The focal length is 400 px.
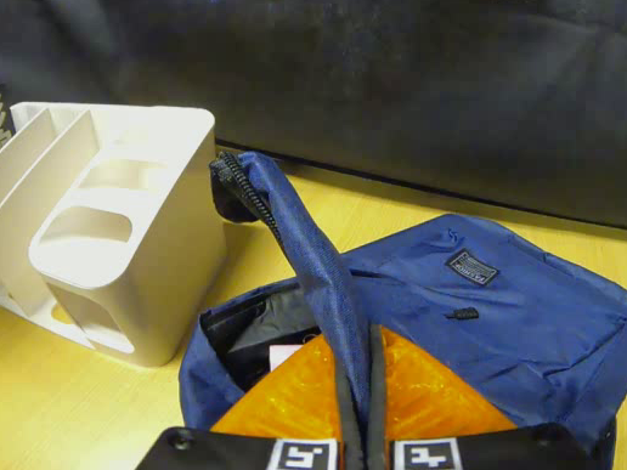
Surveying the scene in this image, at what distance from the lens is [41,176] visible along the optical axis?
0.348m

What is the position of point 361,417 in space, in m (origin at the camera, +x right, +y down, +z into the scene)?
(0.011, 0.058, 0.097)

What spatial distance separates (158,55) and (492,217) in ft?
1.914

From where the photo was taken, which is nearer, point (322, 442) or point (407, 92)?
point (322, 442)

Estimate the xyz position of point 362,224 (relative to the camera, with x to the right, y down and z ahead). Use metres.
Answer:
(0.067, -0.016, 0.530)

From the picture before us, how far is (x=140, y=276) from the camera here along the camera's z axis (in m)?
0.265

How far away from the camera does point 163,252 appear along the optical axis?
298 mm

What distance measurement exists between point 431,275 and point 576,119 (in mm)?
287

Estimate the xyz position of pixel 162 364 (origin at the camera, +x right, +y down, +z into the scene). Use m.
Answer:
(-0.139, 0.138, 0.320)

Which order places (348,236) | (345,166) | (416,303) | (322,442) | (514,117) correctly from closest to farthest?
(322,442), (416,303), (514,117), (348,236), (345,166)

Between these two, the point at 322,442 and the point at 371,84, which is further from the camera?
the point at 371,84

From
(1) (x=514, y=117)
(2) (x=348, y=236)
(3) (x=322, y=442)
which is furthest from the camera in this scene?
(2) (x=348, y=236)

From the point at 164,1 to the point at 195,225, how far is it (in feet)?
1.186

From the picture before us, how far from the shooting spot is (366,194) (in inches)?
22.69

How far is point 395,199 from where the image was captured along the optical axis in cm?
56.9

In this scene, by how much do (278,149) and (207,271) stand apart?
28.0 cm

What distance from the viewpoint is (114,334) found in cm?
30.4

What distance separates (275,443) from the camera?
0.245 feet

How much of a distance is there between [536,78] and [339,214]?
331mm

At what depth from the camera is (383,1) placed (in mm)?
348

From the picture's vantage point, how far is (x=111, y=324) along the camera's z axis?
0.302 m

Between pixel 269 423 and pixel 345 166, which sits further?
pixel 345 166

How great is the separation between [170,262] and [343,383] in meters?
0.246
